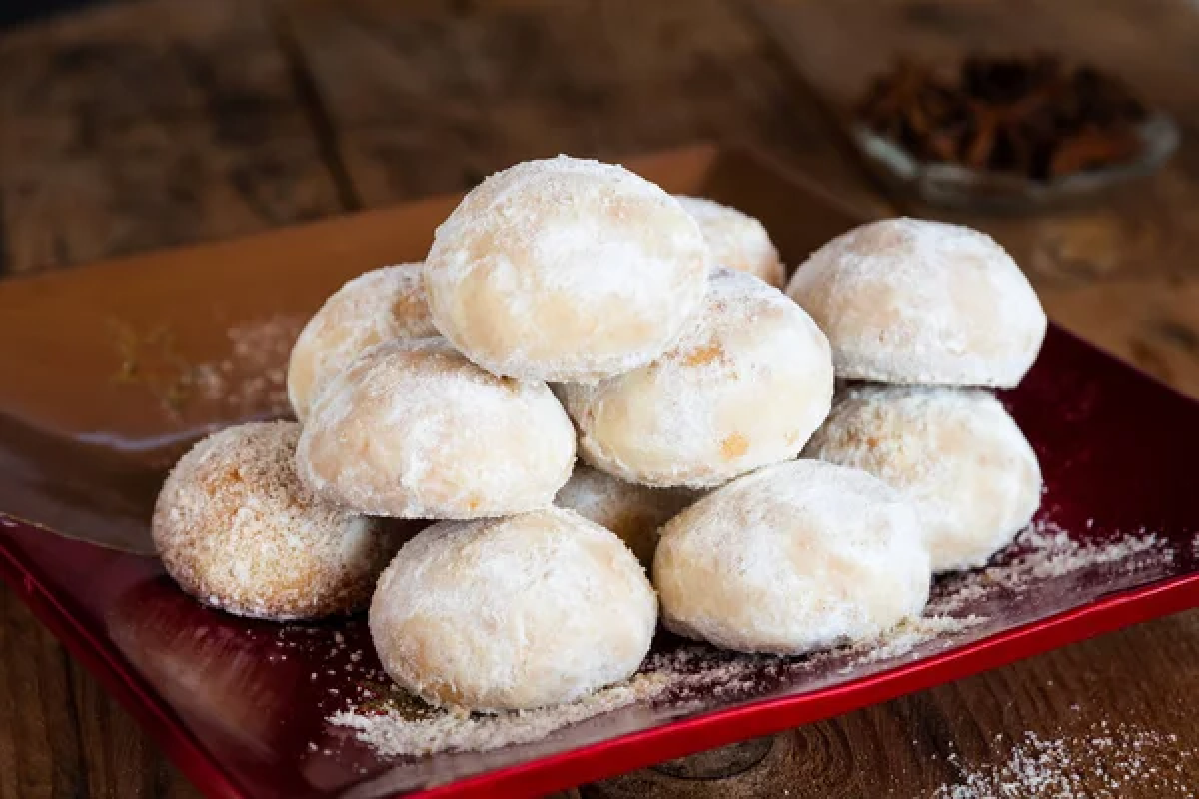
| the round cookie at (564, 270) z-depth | 35.3 cm |
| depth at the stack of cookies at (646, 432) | 36.6 cm |
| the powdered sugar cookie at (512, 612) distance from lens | 35.1 cm |
